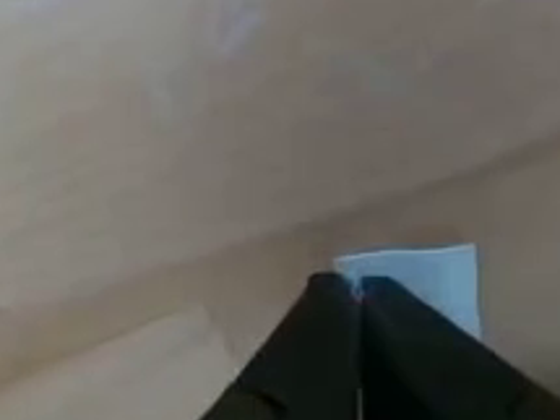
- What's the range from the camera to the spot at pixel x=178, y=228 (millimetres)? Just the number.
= 99
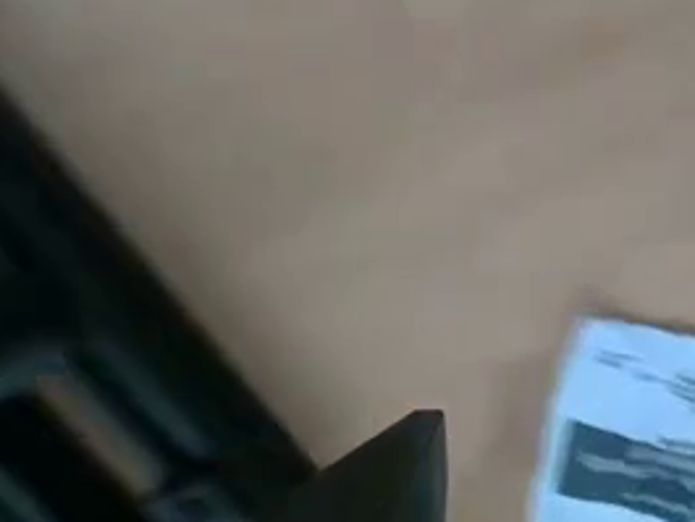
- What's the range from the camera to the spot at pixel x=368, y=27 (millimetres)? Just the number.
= 147
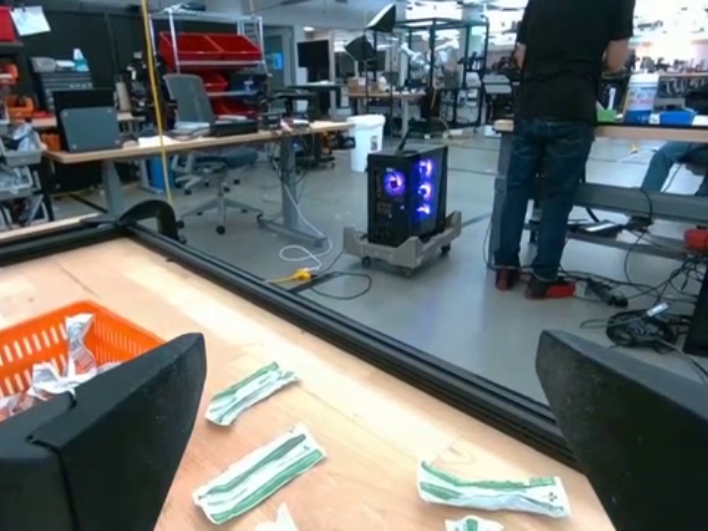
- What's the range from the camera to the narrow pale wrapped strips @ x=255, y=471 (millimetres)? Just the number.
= 310
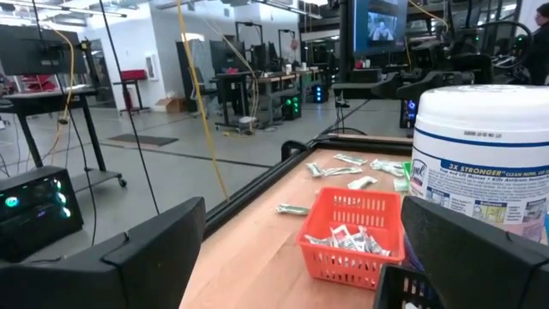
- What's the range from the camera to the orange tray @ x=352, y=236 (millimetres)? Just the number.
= 369
